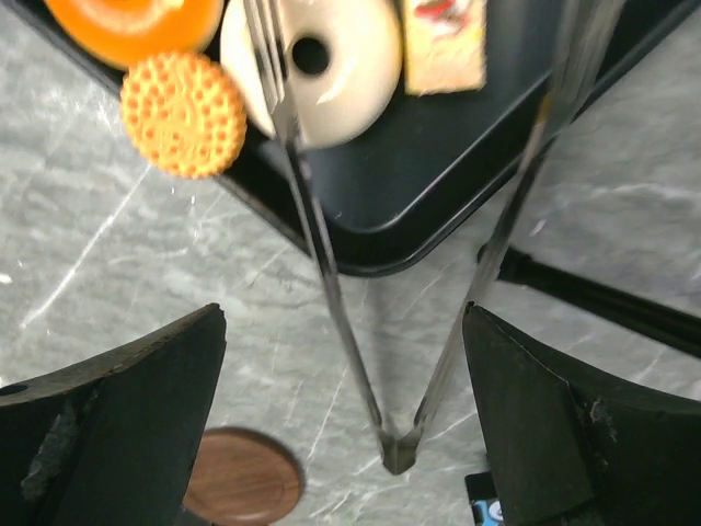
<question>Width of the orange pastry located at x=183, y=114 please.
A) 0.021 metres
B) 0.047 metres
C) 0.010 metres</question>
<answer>B) 0.047 metres</answer>
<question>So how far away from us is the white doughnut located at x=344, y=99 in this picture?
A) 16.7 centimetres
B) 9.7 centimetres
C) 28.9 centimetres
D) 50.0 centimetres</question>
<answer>A) 16.7 centimetres</answer>
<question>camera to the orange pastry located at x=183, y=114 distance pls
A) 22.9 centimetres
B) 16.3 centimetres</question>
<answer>B) 16.3 centimetres</answer>
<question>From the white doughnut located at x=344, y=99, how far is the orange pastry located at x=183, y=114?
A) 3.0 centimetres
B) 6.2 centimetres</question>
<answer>B) 6.2 centimetres</answer>
